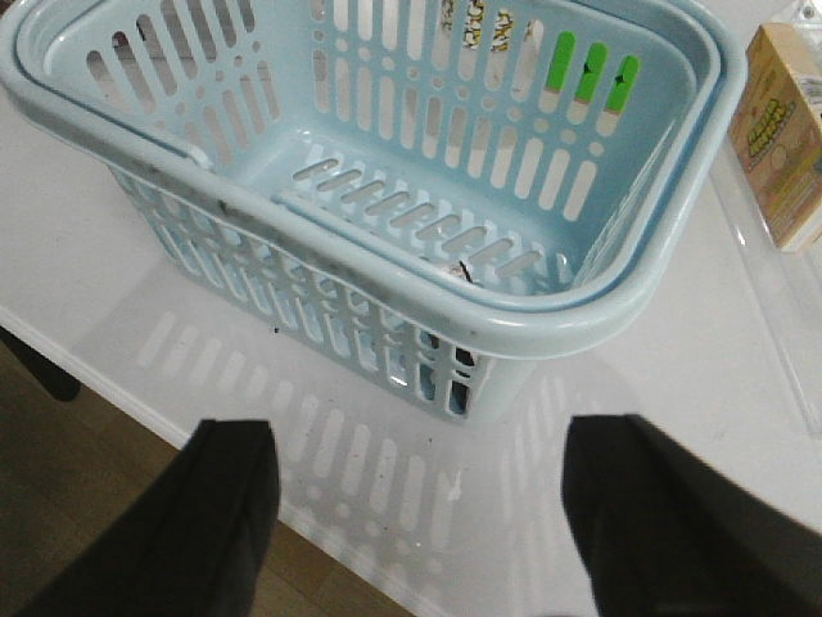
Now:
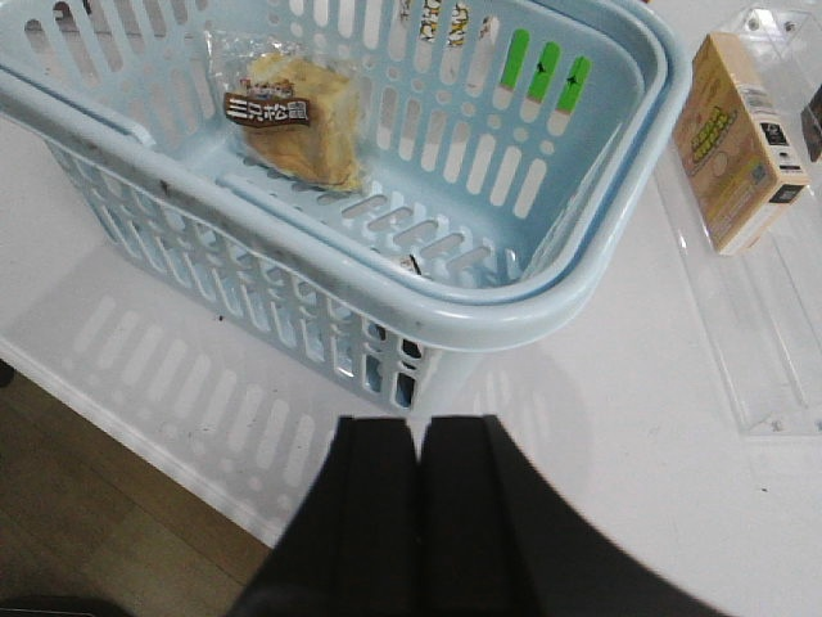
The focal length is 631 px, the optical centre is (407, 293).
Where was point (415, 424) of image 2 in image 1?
[470, 431]
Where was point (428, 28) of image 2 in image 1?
[470, 36]
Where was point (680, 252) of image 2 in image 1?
[738, 250]
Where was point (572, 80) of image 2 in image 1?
[619, 79]
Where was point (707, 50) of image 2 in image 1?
[760, 42]
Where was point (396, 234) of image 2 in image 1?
[444, 242]
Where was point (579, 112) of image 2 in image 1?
[629, 111]
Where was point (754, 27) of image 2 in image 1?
[809, 15]
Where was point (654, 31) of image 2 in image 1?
[705, 25]
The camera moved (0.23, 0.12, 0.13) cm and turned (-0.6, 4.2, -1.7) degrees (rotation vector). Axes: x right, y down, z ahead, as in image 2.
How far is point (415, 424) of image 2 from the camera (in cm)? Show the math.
Same point in image 1: (470, 431)
Lens distortion: small
Corrected for the turn = (470, 431) rotated by (0.6, -4.2, 1.7) degrees = (419, 425)
Parallax in x = 419 - 415 = 4 px, too small to triangulate
Estimated depth ~ 38.3 cm
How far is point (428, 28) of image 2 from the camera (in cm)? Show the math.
Same point in image 1: (470, 36)
Lens distortion: small
Corrected for the turn = (470, 36) rotated by (0.6, -4.2, 1.7) degrees = (431, 31)
Parallax in x = 431 - 428 = 3 px, too small to triangulate
Estimated depth ~ 38.8 cm
